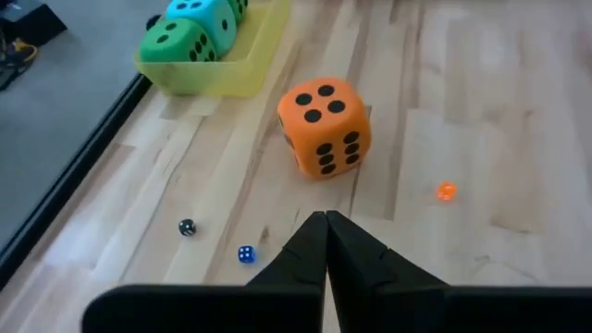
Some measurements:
If the camera faces along -z, as in OpenGL, which would have the smaller z coordinate, the orange die located at (321, 109) or the teal die located at (210, 15)? Return JSON. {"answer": "the teal die"}
Dragging the green die located at (171, 44) to the left in the image: toward the centre or away from the centre? Return JSON. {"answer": "away from the centre"}
If a finger tracing straight across the picture must touch the orange die located at (321, 109) before the green die located at (171, 44), does it start from the right or left? Return JSON. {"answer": "right"}
Shifting my gaze from the orange die located at (321, 109) to the teal die located at (210, 15) in this shot, do my eyes move right or left? Return JSON. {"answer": "left"}
If a robot cleared objects in order of distance from the camera, nearest first, would the teal die located at (210, 15) be cleared before the orange die located at (321, 109)? Return JSON. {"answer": "no"}
